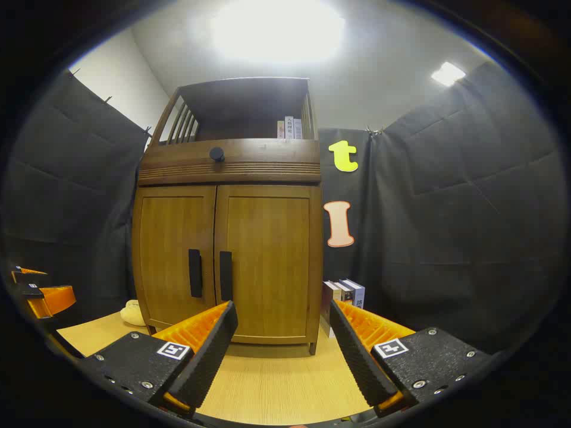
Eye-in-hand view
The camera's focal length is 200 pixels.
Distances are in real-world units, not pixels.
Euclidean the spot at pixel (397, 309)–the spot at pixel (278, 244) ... 78.7 cm
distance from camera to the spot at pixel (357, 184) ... 127.5 cm
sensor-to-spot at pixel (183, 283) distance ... 43.4 cm
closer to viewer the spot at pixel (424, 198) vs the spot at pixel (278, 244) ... the spot at pixel (278, 244)
